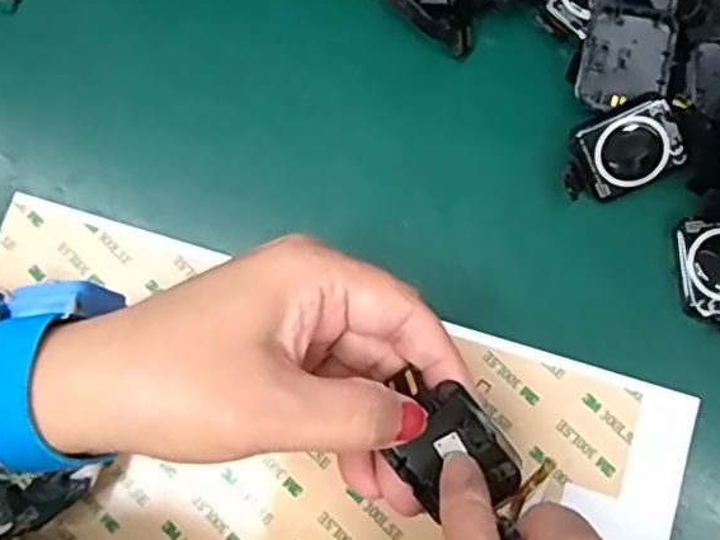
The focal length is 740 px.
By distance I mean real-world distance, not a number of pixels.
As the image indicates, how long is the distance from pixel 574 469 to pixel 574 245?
0.09 m

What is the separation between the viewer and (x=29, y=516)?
0.851 ft

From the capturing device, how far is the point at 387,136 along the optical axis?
11.89 inches

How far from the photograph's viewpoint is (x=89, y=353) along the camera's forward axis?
0.21 meters

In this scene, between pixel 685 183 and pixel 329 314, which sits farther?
pixel 685 183

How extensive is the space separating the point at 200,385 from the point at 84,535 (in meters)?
0.13

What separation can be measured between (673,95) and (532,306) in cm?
9.8

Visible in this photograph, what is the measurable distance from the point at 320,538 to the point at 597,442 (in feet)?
0.36

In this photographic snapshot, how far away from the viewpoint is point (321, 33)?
31.1cm

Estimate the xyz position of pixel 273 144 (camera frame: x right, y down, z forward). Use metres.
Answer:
(-0.036, -0.054, 0.312)

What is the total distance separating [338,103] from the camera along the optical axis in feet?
1.01

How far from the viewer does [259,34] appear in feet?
1.04

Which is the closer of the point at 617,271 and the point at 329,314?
the point at 329,314

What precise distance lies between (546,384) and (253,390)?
12.9 cm

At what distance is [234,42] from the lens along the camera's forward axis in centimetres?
32.1

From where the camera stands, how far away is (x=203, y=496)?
0.28 m

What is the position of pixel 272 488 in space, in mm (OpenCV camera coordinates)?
(-31, 80, 282)

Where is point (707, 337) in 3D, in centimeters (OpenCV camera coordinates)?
(13.7, 2.6, 28.5)

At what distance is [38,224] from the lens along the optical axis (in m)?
0.31

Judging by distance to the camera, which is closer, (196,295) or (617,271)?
(196,295)

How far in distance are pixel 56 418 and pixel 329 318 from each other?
8.0 cm
